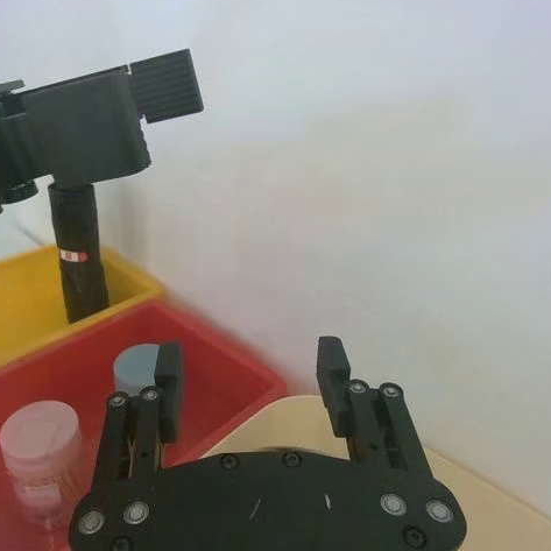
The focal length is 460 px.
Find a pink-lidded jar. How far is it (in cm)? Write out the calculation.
Pixel: (40, 437)
Edge pixels: (33, 404), (58, 527)
Apparent span = sqrt((58 - 33)^2 + (527 - 404)^2) = 126 px
Real span ≈ 8.8 cm
Distance from the camera = focal length * real span / apparent span = 460 * 8.8 / 126 = 32.1 cm
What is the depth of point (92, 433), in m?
0.393
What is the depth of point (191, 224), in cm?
43.2
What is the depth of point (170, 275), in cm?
48.2
